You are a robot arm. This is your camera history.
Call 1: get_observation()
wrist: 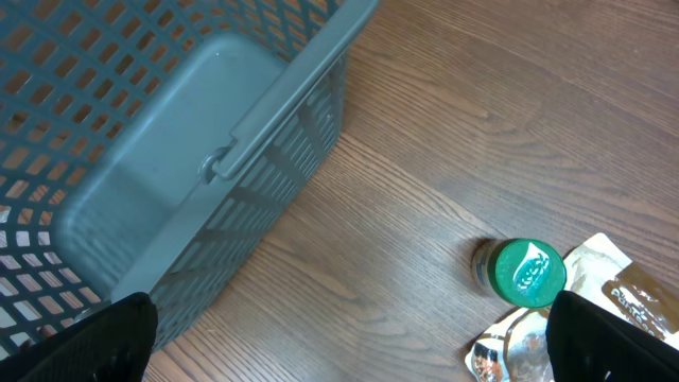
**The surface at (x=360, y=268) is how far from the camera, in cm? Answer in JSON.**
{"result_cm": 42.2}

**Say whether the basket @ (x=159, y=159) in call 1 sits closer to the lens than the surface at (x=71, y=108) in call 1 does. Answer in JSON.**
{"result": false}

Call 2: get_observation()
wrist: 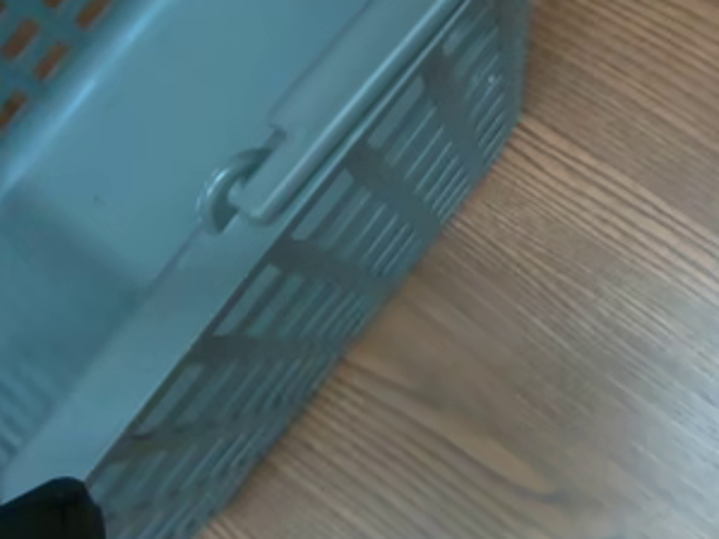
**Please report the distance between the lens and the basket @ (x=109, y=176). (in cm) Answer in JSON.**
{"result_cm": 46.8}

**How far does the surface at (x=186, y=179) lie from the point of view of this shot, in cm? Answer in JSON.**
{"result_cm": 45.7}

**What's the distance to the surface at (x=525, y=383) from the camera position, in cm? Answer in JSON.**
{"result_cm": 42.0}

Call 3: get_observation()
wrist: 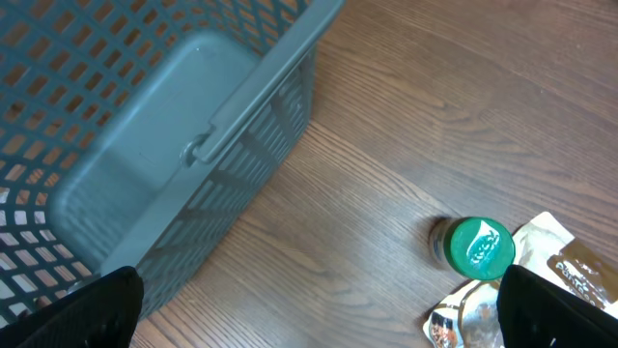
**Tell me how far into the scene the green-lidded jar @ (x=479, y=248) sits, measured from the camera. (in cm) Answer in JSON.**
{"result_cm": 32.0}

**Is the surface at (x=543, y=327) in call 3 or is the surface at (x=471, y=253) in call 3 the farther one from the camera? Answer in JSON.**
{"result": "surface at (x=471, y=253) in call 3"}

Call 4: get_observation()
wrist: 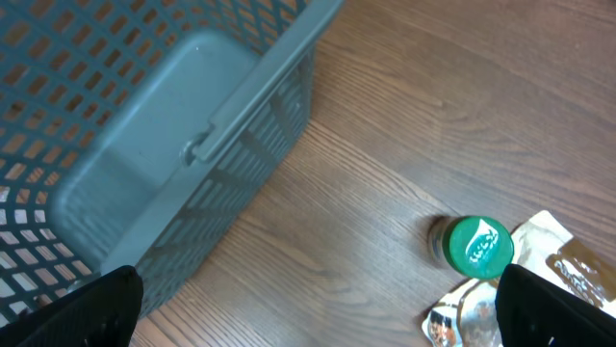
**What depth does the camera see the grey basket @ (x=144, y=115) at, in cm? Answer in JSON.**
{"result_cm": 43.9}

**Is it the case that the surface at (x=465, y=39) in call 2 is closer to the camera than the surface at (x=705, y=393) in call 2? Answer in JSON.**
{"result": true}

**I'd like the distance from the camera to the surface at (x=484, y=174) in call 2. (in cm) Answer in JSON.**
{"result_cm": 42.5}

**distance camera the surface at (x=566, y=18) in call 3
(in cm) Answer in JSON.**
{"result_cm": 44.4}

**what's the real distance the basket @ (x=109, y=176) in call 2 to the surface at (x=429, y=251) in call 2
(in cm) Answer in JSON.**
{"result_cm": 18.2}

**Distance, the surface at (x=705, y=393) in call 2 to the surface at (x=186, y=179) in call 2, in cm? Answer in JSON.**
{"result_cm": 30.6}

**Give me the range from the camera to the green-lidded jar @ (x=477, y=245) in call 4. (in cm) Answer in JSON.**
{"result_cm": 32.1}

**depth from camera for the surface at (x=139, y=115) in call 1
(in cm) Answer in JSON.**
{"result_cm": 43.2}

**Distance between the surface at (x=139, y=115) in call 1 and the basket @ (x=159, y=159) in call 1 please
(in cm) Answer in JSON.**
{"result_cm": 6.2}

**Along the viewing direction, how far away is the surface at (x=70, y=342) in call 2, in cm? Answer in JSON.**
{"result_cm": 45.9}

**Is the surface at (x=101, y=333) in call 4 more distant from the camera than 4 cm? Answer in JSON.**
{"result": true}

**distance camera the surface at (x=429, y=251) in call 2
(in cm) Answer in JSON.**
{"result_cm": 44.6}

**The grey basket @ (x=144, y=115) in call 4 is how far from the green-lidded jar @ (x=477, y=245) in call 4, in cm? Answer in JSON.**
{"result_cm": 45.1}

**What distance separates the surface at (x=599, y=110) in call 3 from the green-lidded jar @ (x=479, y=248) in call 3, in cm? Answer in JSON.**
{"result_cm": 28.8}

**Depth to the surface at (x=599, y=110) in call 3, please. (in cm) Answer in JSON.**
{"result_cm": 41.9}

